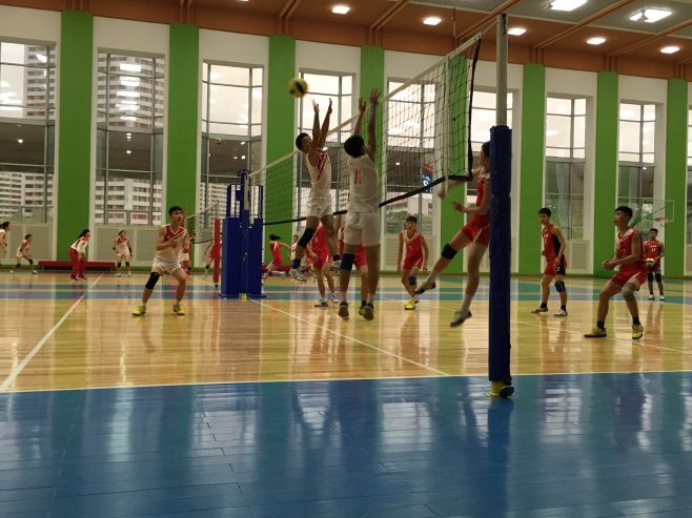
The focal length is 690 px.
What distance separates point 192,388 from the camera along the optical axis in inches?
191

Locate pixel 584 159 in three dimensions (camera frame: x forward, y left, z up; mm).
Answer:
(28245, -9842, 4126)

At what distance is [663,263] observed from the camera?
28.5 meters

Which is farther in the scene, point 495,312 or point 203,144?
point 203,144

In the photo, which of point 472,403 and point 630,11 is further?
point 630,11

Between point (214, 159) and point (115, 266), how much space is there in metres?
5.21

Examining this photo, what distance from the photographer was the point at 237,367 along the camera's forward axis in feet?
19.0

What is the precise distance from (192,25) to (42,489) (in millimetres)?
22693

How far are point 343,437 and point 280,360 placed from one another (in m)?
2.62

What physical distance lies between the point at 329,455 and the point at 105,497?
1048mm

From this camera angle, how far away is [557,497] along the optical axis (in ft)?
9.18

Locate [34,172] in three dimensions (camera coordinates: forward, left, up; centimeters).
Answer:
(2320, 1043, 289)

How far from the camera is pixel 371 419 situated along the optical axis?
4044 millimetres

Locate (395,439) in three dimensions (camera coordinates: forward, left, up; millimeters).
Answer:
(3619, -263, -948)

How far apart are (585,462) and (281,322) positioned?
21.3 ft

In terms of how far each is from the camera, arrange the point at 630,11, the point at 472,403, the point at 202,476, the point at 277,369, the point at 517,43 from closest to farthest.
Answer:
1. the point at 202,476
2. the point at 472,403
3. the point at 277,369
4. the point at 630,11
5. the point at 517,43

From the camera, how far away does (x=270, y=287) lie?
58.3 feet

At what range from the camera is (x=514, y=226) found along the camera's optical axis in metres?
27.1

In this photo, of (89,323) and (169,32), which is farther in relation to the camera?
(169,32)

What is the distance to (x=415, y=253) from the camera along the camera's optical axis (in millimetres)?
12199

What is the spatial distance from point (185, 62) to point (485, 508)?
900 inches

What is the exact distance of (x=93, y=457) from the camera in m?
3.21

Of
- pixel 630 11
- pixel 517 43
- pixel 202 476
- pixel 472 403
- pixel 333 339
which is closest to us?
pixel 202 476
